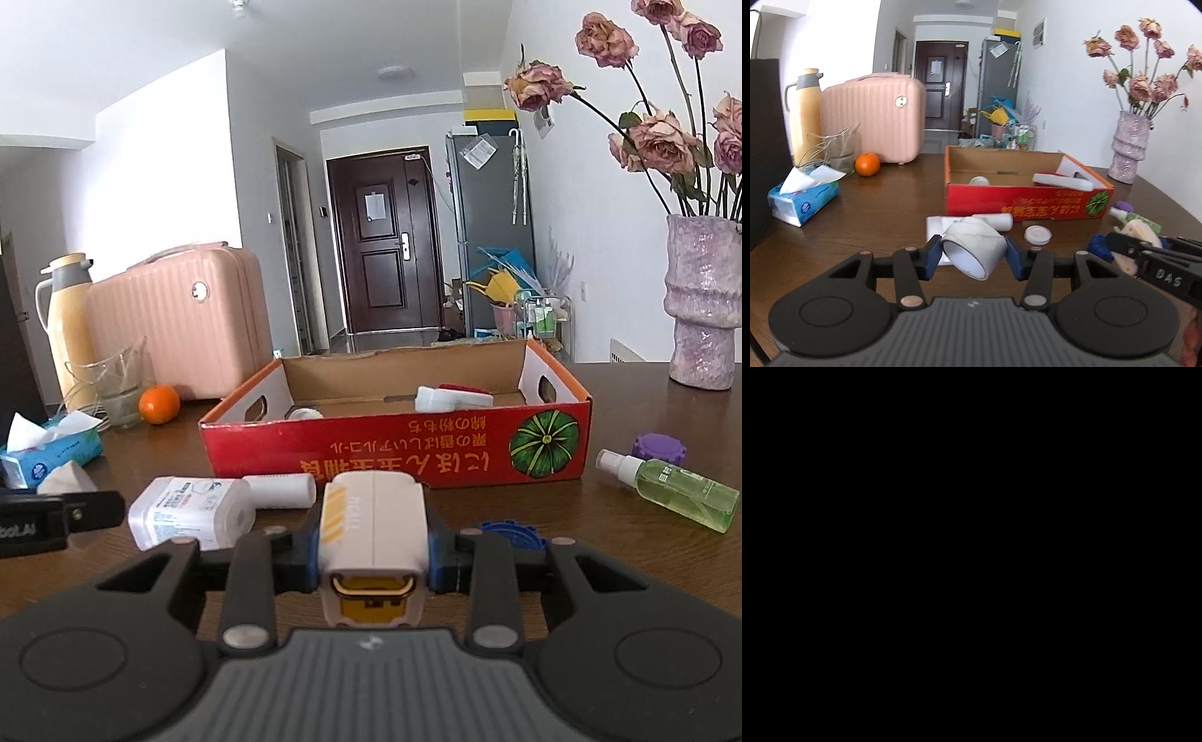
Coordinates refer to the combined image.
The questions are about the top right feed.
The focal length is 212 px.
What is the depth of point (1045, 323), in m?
0.048
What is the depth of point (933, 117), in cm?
463.9
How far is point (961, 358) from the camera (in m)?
0.037
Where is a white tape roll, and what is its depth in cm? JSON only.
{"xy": [976, 248], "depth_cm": 12.8}
